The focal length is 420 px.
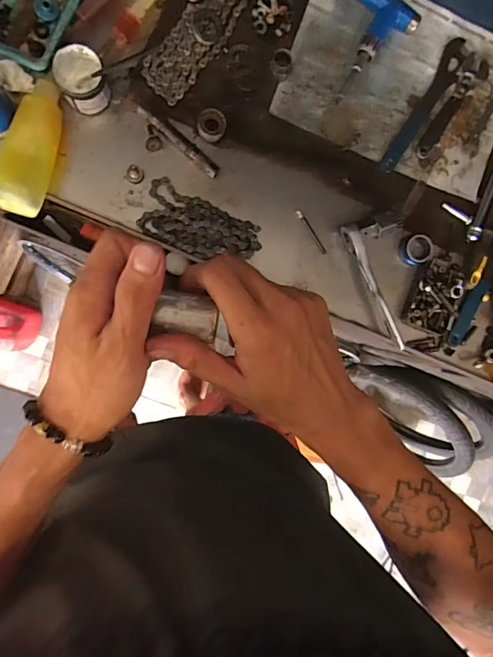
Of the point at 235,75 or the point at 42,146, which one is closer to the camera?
the point at 42,146

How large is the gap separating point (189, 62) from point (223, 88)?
0.049 metres

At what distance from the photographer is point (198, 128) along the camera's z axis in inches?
20.23

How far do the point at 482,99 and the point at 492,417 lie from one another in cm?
86.8

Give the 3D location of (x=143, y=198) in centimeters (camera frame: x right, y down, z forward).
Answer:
(-12.6, -15.9, 51.8)

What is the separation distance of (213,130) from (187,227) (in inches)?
4.91

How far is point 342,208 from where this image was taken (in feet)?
1.789

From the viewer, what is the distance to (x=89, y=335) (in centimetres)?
24.6

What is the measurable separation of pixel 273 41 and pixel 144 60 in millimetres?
160

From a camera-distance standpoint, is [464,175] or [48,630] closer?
[48,630]

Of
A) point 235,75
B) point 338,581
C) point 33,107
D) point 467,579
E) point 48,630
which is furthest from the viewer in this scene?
point 235,75

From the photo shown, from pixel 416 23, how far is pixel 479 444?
1.068 metres

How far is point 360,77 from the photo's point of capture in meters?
0.532

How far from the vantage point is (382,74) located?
21.11 inches

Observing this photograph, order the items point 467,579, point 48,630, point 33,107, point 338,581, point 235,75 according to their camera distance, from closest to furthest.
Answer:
point 48,630 < point 338,581 < point 467,579 < point 33,107 < point 235,75

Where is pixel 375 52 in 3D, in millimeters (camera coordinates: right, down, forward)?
(161, -344, 527)

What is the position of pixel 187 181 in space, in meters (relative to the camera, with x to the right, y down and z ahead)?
(-0.073, -0.182, 0.522)

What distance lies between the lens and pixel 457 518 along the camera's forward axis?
31.3 centimetres

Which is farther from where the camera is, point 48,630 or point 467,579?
point 467,579

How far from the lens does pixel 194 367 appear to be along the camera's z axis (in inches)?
10.42

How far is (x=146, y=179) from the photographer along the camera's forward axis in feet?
1.696

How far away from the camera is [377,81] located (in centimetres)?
53.5

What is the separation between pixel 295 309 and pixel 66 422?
0.157m
